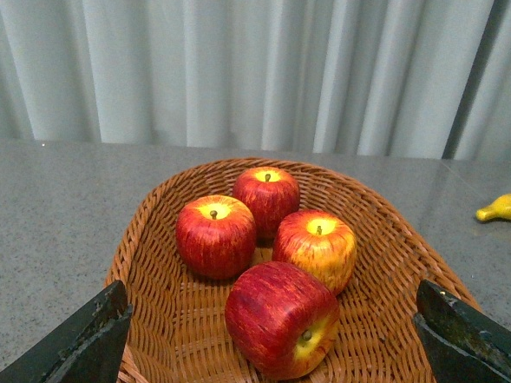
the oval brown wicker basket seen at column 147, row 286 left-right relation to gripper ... left
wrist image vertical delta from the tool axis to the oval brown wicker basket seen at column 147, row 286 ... down: 10.8 cm
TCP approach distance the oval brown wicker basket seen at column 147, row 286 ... 12.0 cm
